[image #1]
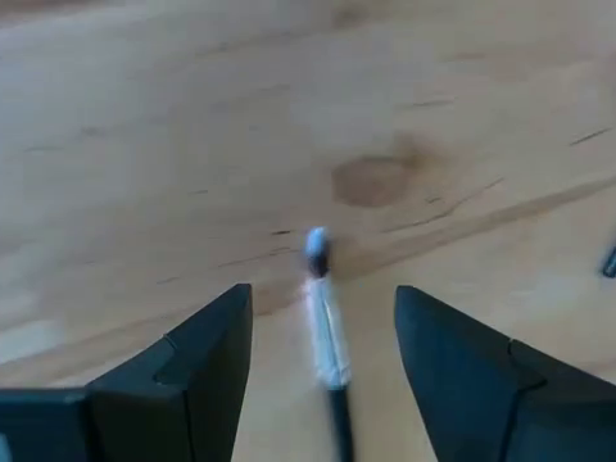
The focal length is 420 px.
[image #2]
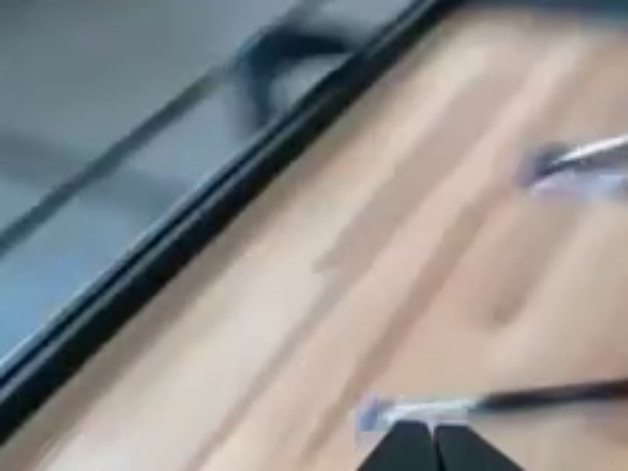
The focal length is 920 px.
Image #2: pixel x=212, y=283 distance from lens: 50 cm
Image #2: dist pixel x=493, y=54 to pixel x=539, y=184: 17 cm
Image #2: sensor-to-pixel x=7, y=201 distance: 221 cm
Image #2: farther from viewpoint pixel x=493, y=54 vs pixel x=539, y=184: Pixel x=493, y=54
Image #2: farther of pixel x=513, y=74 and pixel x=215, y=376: Pixel x=513, y=74
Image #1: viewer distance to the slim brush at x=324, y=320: 14 cm
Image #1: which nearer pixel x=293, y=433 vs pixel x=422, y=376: Pixel x=422, y=376
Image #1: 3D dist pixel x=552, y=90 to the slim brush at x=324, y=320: 11 cm
